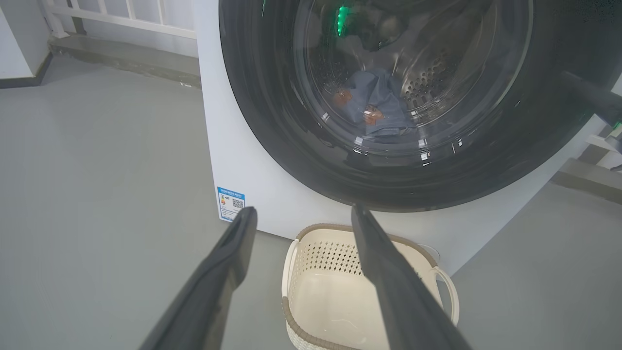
* **camera depth of the white railing at column 121, row 14:** 1.10 m
* **range to the basket at column 331, row 252:** 0.52 m
* **lens-to-surface at column 132, row 258 distance:** 0.50 m
* **camera-to-surface at column 313, row 271 distance:** 0.54 m
